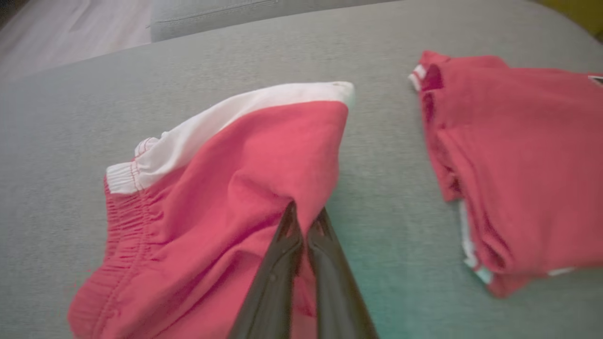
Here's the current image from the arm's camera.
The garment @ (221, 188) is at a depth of thirteen centimetres.
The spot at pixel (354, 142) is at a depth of eighteen centimetres.
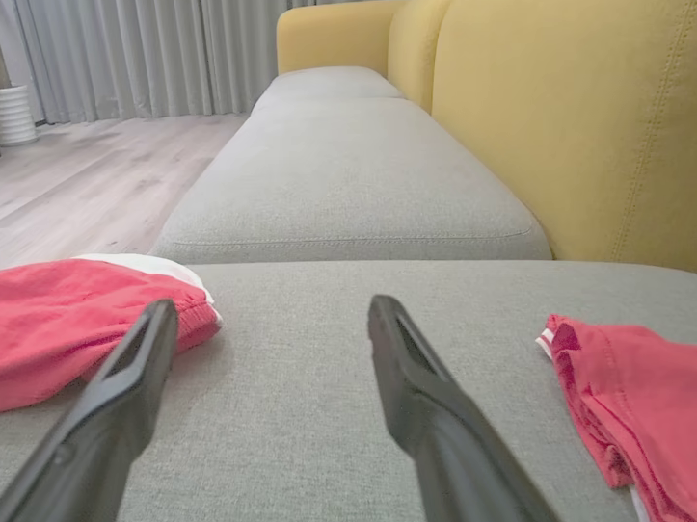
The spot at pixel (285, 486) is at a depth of twenty-three centimetres.
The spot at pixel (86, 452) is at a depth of six centimetres.
